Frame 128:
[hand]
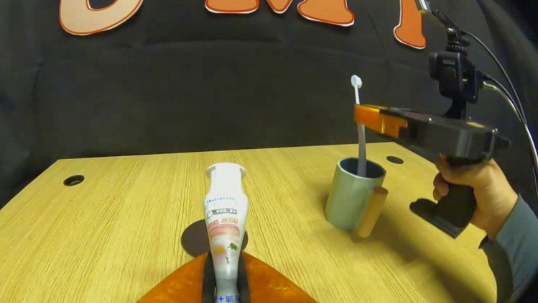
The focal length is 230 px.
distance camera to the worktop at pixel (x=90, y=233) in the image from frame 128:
26 cm
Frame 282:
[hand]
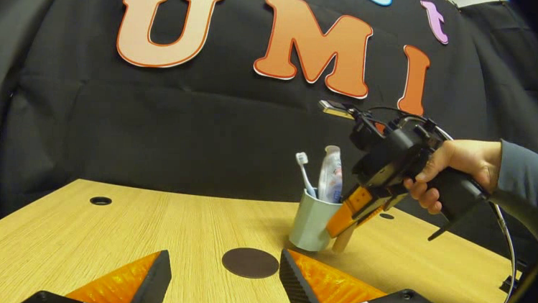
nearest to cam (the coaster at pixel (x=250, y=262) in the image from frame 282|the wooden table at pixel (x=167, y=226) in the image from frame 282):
The coaster
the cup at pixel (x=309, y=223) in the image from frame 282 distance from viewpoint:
39 cm
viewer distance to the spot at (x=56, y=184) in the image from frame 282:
46 cm
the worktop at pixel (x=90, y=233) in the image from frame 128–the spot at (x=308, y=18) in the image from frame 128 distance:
71 cm
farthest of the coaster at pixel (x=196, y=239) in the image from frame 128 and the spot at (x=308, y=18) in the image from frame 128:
The spot at (x=308, y=18) in the image from frame 128
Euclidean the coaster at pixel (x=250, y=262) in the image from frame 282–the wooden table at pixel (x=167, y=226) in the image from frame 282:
19 cm
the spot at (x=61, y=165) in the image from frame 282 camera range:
48 cm
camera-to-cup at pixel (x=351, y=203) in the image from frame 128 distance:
34 cm
